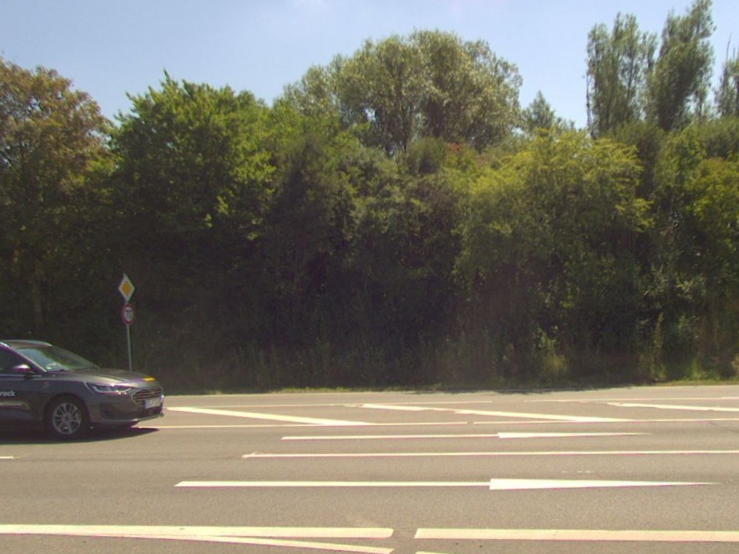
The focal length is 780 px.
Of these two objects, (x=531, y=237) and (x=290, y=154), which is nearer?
(x=531, y=237)

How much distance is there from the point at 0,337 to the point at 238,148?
974 centimetres

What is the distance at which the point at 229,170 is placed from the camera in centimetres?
2505

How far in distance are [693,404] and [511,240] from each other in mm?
8196

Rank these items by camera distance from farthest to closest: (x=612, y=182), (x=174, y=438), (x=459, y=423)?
(x=612, y=182), (x=459, y=423), (x=174, y=438)

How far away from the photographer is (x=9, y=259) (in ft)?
88.8

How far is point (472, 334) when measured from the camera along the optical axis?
23752 mm

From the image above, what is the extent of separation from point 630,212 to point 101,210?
49.9 ft

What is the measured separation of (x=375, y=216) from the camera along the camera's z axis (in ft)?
77.5

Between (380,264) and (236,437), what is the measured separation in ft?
43.5

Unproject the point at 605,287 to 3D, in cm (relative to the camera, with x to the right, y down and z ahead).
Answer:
(709, 30, 2337)

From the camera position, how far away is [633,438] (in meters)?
9.70

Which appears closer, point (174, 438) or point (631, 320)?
point (174, 438)

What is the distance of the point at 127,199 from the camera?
24.4m

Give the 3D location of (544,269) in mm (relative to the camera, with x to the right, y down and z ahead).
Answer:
(5231, -194, 23336)

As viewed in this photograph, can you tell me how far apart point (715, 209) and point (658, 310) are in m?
3.60

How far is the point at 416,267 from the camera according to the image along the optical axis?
25474 millimetres

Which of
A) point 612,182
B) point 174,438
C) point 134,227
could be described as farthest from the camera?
point 134,227

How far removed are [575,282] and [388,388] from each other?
6.72 m

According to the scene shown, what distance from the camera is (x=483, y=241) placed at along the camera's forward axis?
22.3 m

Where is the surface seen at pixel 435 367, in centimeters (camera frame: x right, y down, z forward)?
(192, 254, 2248)

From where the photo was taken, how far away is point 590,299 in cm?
2313

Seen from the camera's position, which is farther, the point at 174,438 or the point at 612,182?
the point at 612,182
